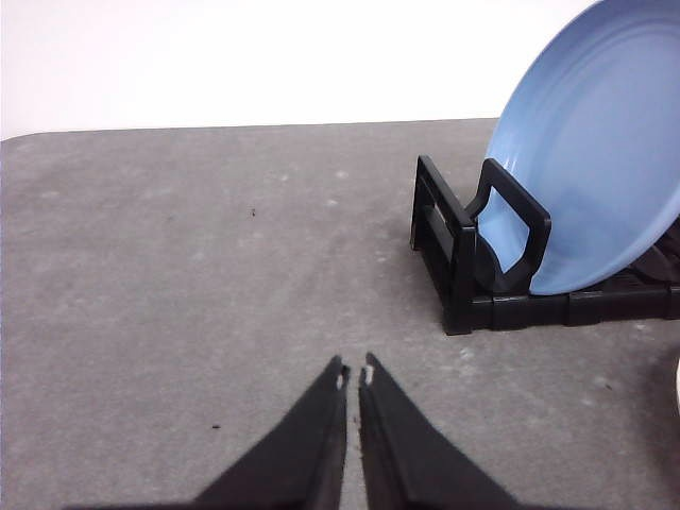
Input: Identify whichever of the black rack at (x=468, y=260) and the surface at (x=356, y=79) lies farther from the camera.
Output: The surface at (x=356, y=79).
Input: What's the spatial distance between the black rack at (x=468, y=260) and the surface at (x=74, y=481)?
Output: ~0.232 metres.
Input: Compute the norm of the vector from the surface at (x=356, y=79) to the surface at (x=277, y=449).
Output: ~0.670 metres.
Input: Now find how far the surface at (x=336, y=116) is from the surface at (x=476, y=150).
Output: ~0.218 metres.
Input: Identify whichever of the surface at (x=51, y=44) and the surface at (x=74, y=481) lies farther from the camera.
Output: The surface at (x=51, y=44).
